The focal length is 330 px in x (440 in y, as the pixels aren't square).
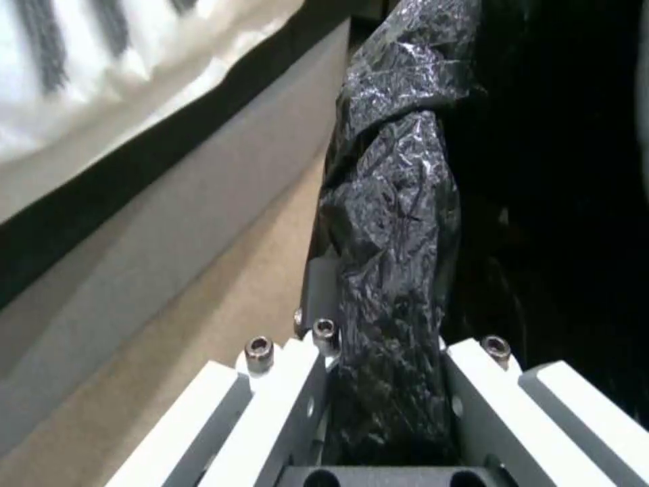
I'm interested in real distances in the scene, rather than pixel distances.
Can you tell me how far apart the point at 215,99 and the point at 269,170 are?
8.02 inches

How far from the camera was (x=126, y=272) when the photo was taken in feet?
1.471

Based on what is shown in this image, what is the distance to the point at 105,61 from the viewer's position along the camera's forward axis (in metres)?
0.264

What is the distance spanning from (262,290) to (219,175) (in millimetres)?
162

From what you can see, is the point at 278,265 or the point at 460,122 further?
the point at 278,265

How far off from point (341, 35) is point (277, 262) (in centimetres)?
57.8

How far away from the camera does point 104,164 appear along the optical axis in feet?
1.095

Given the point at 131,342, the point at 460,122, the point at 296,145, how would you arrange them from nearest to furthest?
the point at 460,122 → the point at 131,342 → the point at 296,145

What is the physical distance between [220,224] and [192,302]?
0.361ft

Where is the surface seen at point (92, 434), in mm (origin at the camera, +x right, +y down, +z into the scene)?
(-297, 180, 418)

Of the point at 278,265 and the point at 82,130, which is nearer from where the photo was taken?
the point at 82,130

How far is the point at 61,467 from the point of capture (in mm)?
394

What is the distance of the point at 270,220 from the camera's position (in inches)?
27.18

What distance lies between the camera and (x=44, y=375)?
1.328 ft

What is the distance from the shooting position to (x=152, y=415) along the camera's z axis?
1.430ft

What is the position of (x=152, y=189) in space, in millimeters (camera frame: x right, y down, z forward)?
(-227, -55, 434)

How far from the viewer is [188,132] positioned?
1.468 ft
